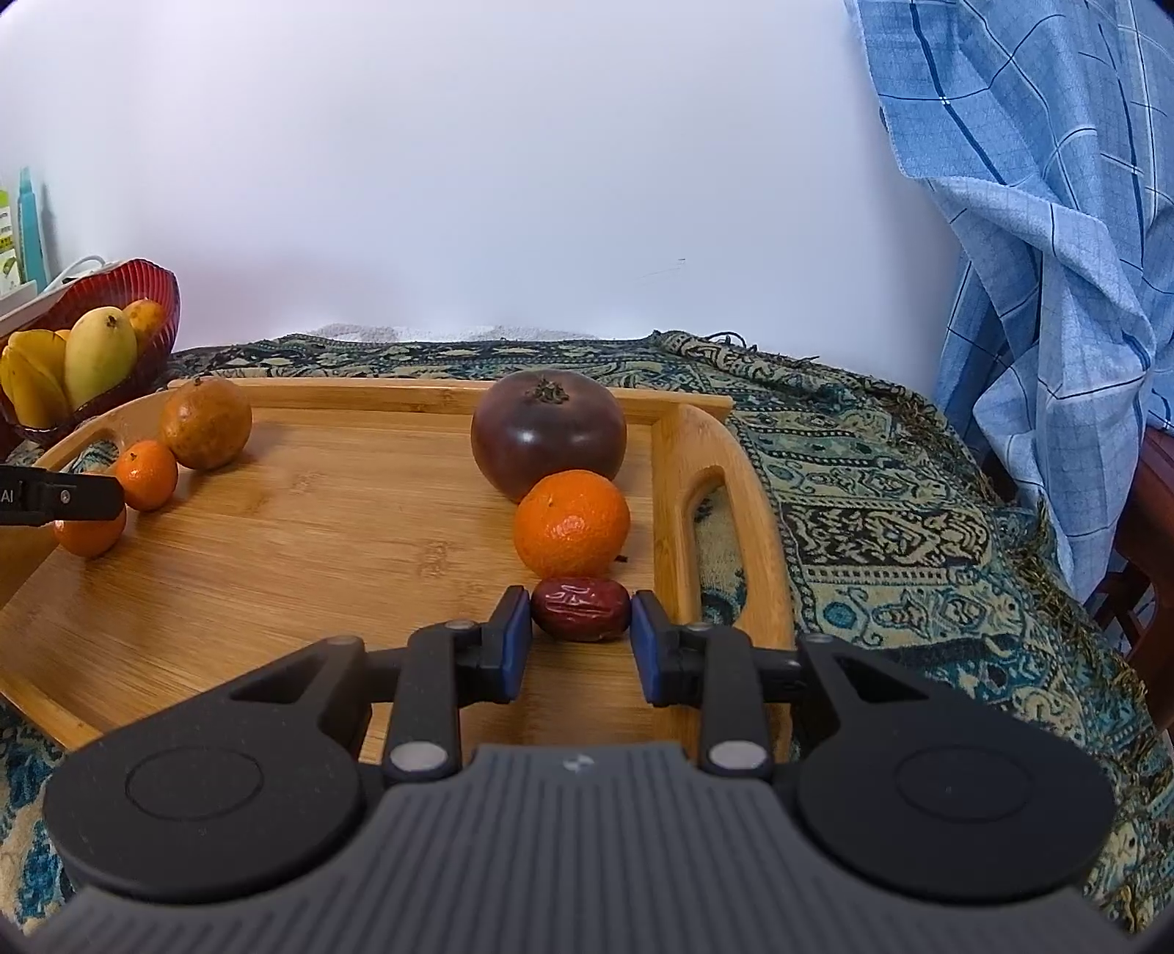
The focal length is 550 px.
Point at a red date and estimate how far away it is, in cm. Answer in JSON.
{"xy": [582, 607], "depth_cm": 15.2}
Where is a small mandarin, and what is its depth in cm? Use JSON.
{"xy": [149, 474], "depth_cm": 20.2}
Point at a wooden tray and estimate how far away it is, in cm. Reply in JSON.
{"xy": [309, 529], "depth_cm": 21.0}
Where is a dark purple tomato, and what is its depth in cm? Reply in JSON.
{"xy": [549, 434], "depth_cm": 20.8}
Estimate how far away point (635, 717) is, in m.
0.143
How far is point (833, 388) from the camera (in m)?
0.349
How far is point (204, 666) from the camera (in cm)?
14.6
